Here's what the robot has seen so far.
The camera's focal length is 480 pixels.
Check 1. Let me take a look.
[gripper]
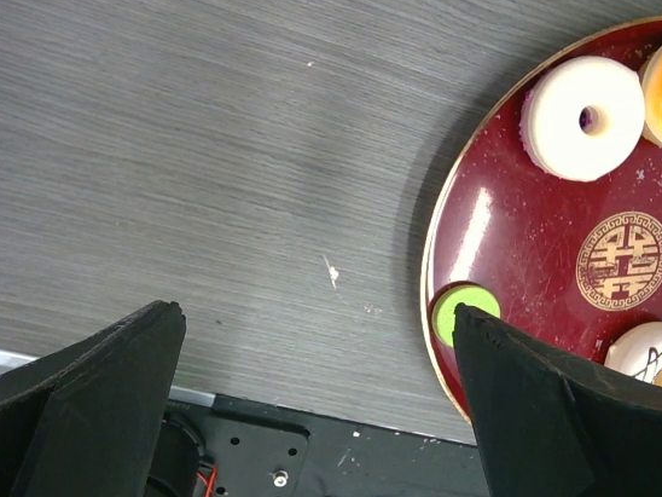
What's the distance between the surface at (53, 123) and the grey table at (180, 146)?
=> Straight line: 70 millimetres.
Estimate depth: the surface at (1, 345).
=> The surface at (1, 345) sits about 288 millimetres away.
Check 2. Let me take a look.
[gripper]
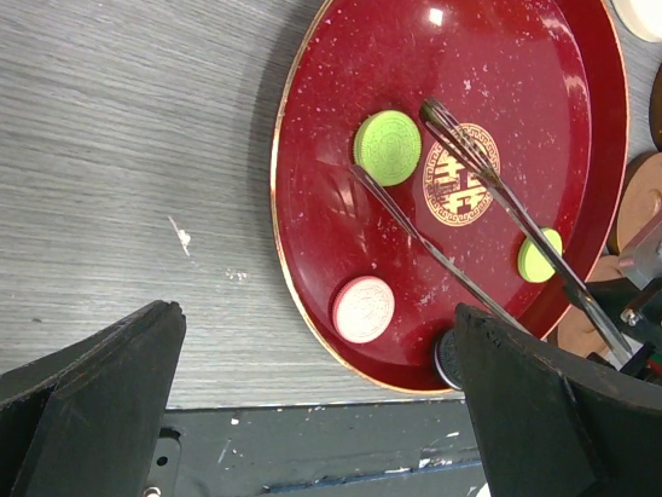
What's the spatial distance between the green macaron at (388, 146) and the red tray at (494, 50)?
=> Somewhere around 108 millimetres.
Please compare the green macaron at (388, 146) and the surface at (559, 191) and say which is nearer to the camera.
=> The nearer one is the green macaron at (388, 146).
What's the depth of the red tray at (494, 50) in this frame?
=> 317 millimetres, roughly.
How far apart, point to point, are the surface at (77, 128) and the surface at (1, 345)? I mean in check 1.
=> I get 143 millimetres.
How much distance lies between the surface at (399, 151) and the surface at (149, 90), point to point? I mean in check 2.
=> Approximately 145 millimetres.
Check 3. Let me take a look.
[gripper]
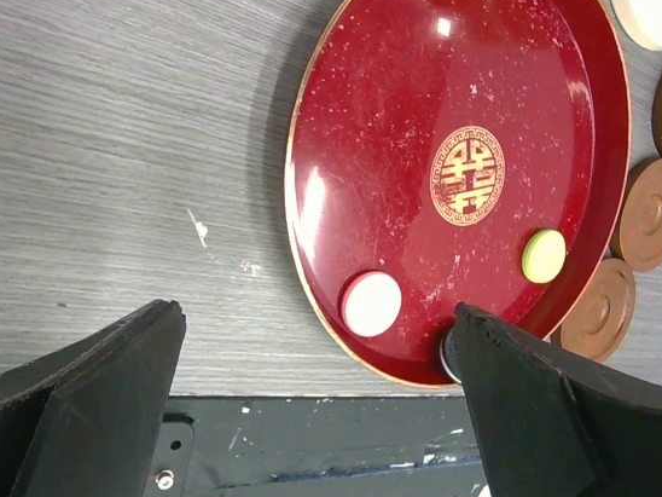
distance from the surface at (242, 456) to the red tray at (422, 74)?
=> Looks like 271 millimetres.
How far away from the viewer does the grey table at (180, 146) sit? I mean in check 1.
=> Roughly 275 millimetres from the viewpoint.
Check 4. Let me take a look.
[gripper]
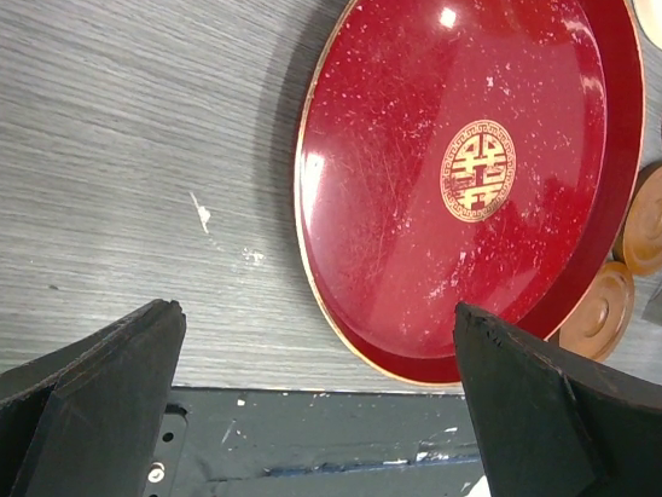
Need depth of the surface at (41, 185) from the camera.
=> Approximately 212 millimetres.
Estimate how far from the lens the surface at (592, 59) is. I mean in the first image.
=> Roughly 263 millimetres.
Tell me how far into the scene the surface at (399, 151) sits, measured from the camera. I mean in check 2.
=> 290 millimetres from the camera.
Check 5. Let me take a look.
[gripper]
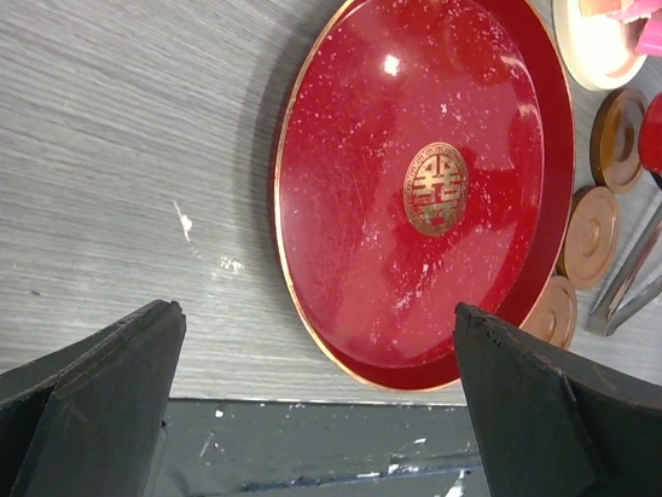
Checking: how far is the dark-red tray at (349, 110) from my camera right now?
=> 303 millimetres.
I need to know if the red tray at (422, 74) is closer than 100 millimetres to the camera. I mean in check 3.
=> No
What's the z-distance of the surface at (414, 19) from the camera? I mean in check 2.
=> 283 millimetres.
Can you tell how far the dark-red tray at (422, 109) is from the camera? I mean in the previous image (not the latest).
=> Roughly 295 millimetres from the viewpoint.
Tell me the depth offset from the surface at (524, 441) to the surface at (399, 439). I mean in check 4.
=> 268 millimetres.
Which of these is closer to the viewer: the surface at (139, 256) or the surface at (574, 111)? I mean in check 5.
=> The surface at (139, 256) is closest.
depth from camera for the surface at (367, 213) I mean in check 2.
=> Its depth is about 297 millimetres.
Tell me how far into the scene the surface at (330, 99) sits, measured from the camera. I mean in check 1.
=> 280 millimetres or so.
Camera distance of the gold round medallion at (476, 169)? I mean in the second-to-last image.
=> The camera is 329 millimetres from the gold round medallion at (476, 169).
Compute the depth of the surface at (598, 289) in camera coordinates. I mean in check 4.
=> The surface at (598, 289) sits about 431 millimetres away.
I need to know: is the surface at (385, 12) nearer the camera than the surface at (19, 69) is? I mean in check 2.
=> No
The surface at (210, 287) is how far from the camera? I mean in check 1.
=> Looks like 296 millimetres.
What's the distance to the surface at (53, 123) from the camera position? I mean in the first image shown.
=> It's 264 millimetres away.
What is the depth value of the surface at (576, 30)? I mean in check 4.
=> The depth is 341 millimetres.
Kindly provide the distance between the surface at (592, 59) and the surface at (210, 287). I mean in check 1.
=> About 257 millimetres apart.
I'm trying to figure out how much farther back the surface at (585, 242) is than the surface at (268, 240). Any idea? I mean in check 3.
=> Something like 120 millimetres.
